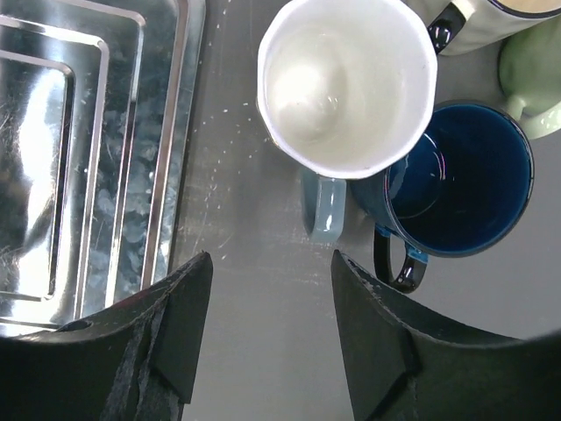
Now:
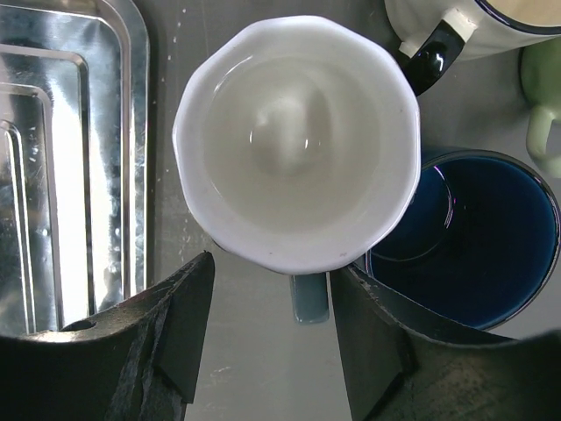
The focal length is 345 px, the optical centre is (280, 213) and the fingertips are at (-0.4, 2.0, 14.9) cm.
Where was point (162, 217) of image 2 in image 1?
[194, 165]
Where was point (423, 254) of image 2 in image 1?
[419, 213]
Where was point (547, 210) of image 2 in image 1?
[524, 154]
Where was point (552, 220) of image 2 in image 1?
[527, 163]
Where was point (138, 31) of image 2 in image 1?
out of view
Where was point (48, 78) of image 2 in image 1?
[111, 32]
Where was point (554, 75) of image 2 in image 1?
[525, 68]
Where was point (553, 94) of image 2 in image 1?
[525, 83]
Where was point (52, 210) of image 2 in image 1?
[93, 149]
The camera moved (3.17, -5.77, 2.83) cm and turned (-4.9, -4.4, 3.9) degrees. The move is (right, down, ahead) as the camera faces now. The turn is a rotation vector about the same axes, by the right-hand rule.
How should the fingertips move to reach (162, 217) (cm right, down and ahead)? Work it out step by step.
In image 1: (194, 165)
Lens distortion: small
Without the rotation = (194, 165) rotated by (4.9, 4.4, -3.9) degrees = (217, 141)
Parallax in y = 141 - 217 = -76 px
Pixels from centre = 141 - 213 = -72 px
Depth = (focal length * move down - pixels from centre * move ahead) / parallax = (345 * (-5.77) - (-72) * 2.83) / (-76) = (-1990.65 - (-203.76)) / (-76) = -1786.89 / (-76) = 23.5 cm
Right of the camera = (x - centre x) * depth / focal length = (162 - 280) * 23.5 / 345 = -8.0 cm
Down from the camera = (y - centre y) * depth / focal length = (217 - 213) * 23.5 / 345 = 0.3 cm
From the fingertips = (right, down, depth) - fingertips = (-8.0, 0.3, 23.5) - (-0.4, 2.0, 14.9) = (-7.6, -1.7, 8.6) cm
Would the fingertips close on that exact spot? no
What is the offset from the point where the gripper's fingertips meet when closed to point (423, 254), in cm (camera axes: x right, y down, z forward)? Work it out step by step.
In image 1: (419, 213)
Lens distortion: small
Without the rotation = (419, 213) rotated by (4.9, 4.4, -3.9) degrees = (450, 172)
Parallax in y = 172 - 254 = -82 px
Pixels from centre = 172 - 213 = -41 px
Depth = (focal length * move down - pixels from centre * move ahead) / parallax = (345 * (-5.77) - (-41) * 2.83) / (-82) = (-1990.65 - (-116.03)) / (-82) = -1874.62 / (-82) = 22.9 cm
Right of the camera: about 9.6 cm
Down from the camera: about 2.8 cm
From the fingertips = (right, down, depth) - fingertips = (9.6, 2.8, 22.9) - (-0.4, 2.0, 14.9) = (10.0, 0.8, 8.0) cm
Would the fingertips close on that exact spot? no
